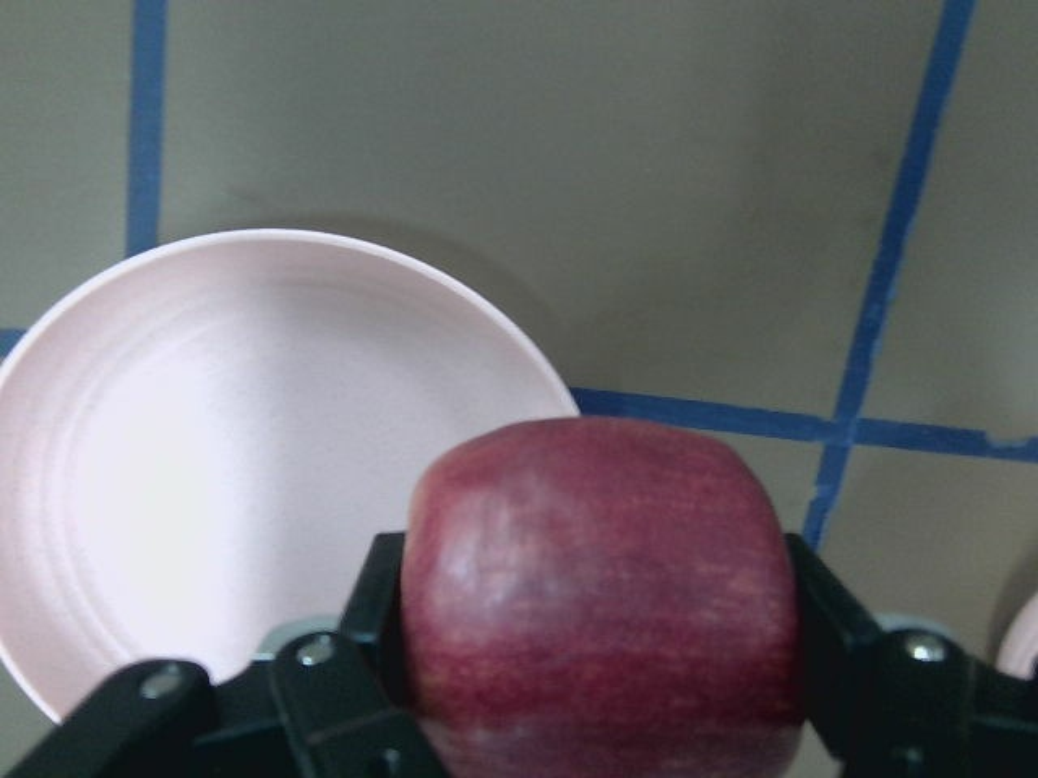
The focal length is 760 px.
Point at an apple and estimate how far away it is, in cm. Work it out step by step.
Position in the image: (600, 587)
Edges: (403, 597), (795, 597)
Apparent size = 795 - 403 = 392 px
Real size ≈ 6.6 cm
Depth = focal length × real size / apparent size = 760 × 6.6 / 392 = 12.8 cm
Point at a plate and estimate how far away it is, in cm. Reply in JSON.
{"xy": [229, 412], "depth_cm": 24.9}
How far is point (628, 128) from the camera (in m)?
0.24
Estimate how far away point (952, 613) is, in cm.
28.9
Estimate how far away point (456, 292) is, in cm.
21.8
